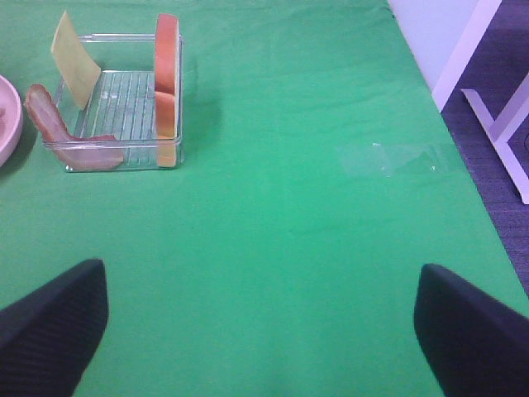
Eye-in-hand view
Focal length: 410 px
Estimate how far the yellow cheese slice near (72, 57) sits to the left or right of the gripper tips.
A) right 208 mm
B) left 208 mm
B)
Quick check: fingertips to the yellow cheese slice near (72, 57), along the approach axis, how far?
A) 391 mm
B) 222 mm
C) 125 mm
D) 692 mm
A)
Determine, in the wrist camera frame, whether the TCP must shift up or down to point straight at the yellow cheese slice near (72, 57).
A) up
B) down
A)
